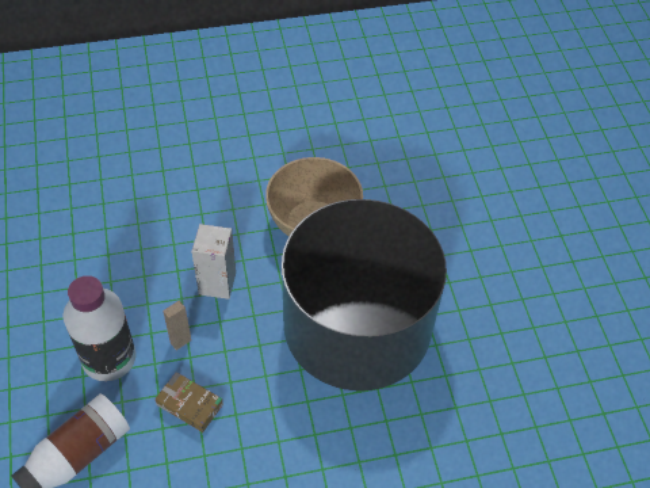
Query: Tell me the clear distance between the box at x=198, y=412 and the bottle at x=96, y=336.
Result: about 45 millimeters
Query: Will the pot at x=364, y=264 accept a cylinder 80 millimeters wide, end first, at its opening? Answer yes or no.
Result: yes
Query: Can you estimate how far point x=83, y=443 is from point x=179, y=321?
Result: about 142 millimeters
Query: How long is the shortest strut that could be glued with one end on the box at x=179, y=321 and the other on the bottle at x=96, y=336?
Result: about 34 millimeters
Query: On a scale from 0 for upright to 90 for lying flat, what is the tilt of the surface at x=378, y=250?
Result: about 0 degrees
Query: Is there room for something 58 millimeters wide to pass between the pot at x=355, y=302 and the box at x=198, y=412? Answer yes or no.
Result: yes
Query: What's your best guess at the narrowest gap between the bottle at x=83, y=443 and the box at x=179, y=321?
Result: about 87 millimeters
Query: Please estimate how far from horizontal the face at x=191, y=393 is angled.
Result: about 0 degrees
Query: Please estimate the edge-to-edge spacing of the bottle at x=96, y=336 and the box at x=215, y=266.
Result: about 83 millimeters
